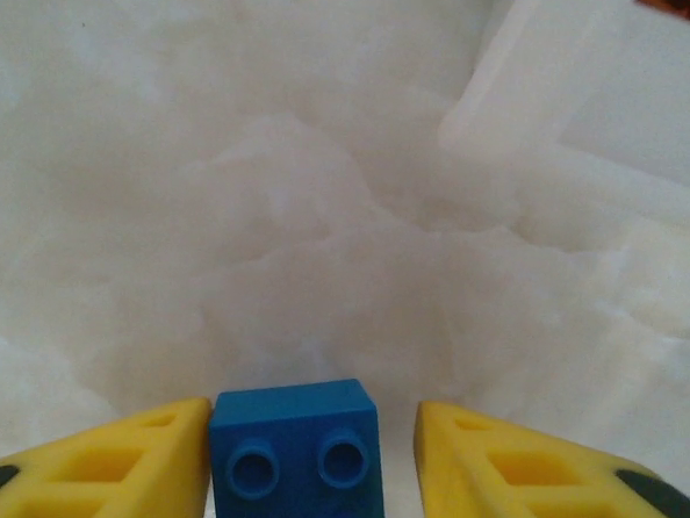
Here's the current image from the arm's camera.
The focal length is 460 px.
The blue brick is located 0.012m from the end effector's fingertips.
